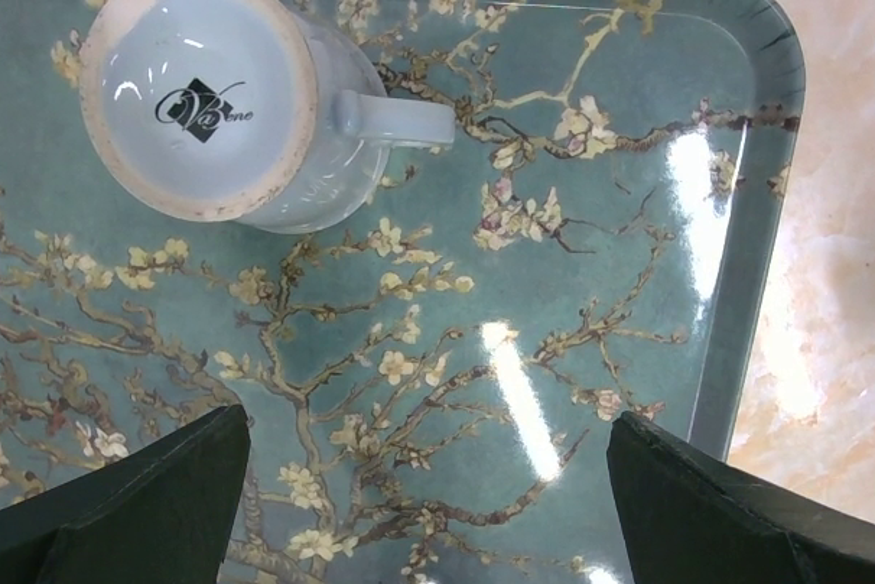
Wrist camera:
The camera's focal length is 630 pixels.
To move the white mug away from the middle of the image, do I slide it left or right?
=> Left.
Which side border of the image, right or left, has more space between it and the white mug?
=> Right.
